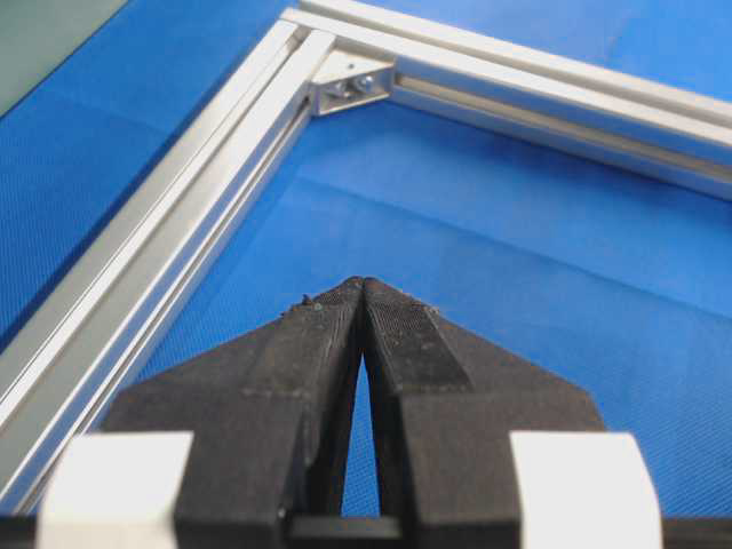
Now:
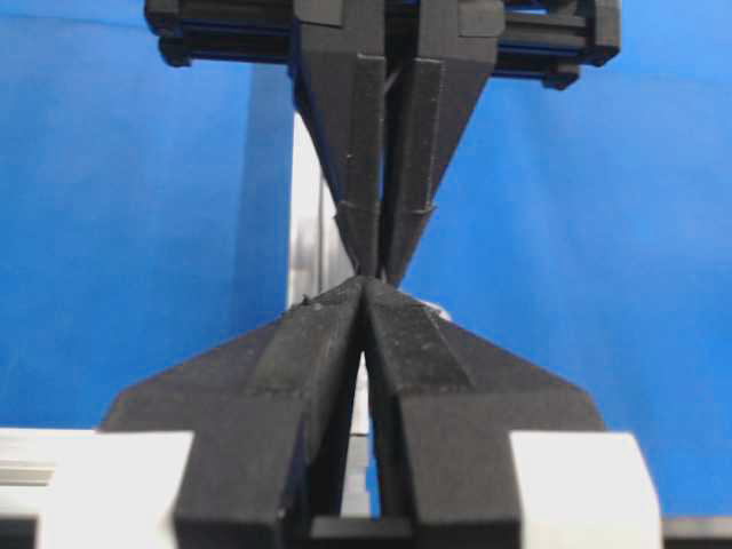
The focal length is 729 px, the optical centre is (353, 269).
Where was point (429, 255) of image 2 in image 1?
out of view
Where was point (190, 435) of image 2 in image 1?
on the gripper
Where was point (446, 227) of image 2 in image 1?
out of view
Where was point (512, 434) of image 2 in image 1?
on the gripper
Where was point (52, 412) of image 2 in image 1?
out of view
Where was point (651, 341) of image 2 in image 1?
out of view
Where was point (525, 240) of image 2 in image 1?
out of view
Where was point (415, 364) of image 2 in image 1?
on the gripper
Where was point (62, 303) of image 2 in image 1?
out of view
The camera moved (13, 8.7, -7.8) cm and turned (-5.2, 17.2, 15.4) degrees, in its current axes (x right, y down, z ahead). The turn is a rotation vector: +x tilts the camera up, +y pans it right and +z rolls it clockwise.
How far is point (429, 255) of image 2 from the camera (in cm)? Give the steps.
Match in image 1: out of view, so can't triangulate
Estimated depth ≈ 32.1 cm
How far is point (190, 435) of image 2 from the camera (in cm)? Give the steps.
Match in image 1: it moves with the camera, so can't triangulate
Estimated depth ≈ 7.0 cm
